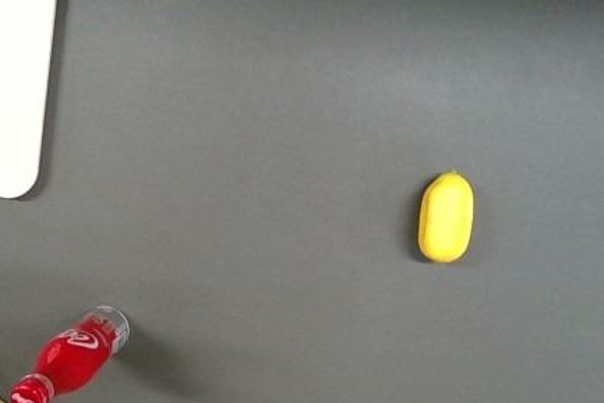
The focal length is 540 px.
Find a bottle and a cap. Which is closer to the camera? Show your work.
Bottle: pixel (67, 363), depth ≈ 47.7 cm
Cap: pixel (31, 395), depth ≈ 42.7 cm
Comparison: 42.7 < 47.7
Closer to the camera: cap
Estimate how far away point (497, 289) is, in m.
0.557
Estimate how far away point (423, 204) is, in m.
0.518
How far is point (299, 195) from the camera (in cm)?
55.5
